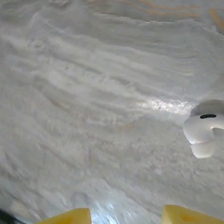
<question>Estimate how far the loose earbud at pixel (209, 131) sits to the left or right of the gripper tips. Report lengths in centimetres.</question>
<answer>That's 4.7 cm to the right.</answer>
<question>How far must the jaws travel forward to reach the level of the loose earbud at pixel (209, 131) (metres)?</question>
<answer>0.061 m from the fingertips.</answer>
